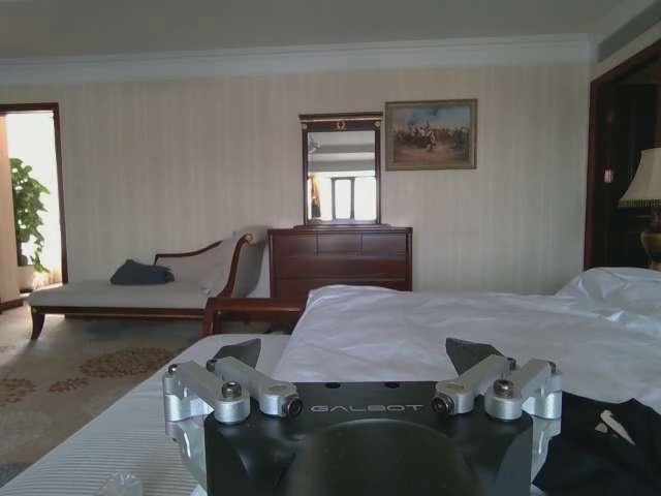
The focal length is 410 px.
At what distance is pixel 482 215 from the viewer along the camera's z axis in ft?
11.659

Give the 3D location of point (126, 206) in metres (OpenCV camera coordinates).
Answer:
(-1.920, -0.456, 3.775)

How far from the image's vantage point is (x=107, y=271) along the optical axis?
12.570 feet

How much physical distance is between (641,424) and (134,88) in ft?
13.850

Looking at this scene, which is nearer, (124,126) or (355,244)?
(355,244)

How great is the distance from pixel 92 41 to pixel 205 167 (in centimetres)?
133.6

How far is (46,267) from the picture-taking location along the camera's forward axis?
474.4 cm

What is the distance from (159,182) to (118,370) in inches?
73.61

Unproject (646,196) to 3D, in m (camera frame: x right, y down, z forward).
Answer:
(1.718, -0.320, 2.210)

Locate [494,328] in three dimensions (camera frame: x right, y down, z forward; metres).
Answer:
(0.443, 0.200, 1.113)

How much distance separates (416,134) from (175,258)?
241.7cm

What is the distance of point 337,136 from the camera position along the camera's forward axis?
3.548 m

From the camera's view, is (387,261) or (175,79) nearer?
(387,261)

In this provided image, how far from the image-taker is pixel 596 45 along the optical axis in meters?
3.293

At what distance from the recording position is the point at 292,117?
360.7cm

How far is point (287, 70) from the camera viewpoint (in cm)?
357.7

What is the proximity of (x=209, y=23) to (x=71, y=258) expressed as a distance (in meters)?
2.497

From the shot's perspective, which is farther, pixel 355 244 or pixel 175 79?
pixel 175 79

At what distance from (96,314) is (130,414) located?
8.195 ft

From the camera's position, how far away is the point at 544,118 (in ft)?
11.328

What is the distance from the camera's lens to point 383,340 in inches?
39.55
